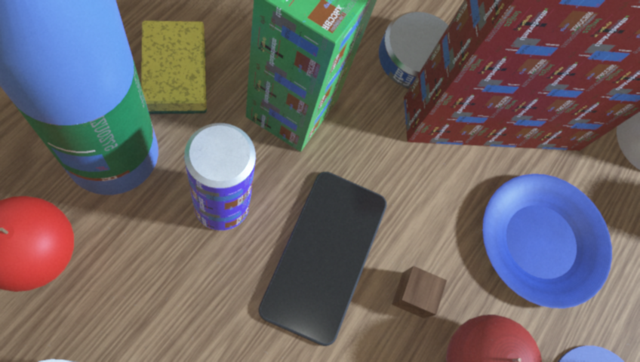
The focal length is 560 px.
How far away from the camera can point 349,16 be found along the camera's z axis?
0.397m

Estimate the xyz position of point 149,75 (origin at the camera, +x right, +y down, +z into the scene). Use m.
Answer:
(-0.168, -0.104, 0.547)

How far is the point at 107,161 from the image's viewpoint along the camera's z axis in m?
0.454

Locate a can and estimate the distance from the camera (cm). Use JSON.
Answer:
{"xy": [220, 174], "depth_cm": 41.1}

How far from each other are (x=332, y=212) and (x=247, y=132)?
12.1 centimetres

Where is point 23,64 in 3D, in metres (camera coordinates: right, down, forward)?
(-0.165, -0.065, 0.310)

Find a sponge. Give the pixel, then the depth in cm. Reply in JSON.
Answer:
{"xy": [173, 67], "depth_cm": 55.4}

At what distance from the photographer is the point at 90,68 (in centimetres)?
33.8

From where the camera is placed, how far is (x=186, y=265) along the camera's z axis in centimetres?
51.7

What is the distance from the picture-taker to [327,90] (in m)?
0.486

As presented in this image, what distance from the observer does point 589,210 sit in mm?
586

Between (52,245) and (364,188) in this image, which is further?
(364,188)

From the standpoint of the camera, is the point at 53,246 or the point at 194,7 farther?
the point at 194,7

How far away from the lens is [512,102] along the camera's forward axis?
512 mm

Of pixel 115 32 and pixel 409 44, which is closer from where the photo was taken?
pixel 115 32

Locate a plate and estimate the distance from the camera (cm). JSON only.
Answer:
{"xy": [547, 240], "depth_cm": 57.8}

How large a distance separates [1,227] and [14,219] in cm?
1.1

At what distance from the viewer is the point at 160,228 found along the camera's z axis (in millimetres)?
524

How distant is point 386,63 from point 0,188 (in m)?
0.402
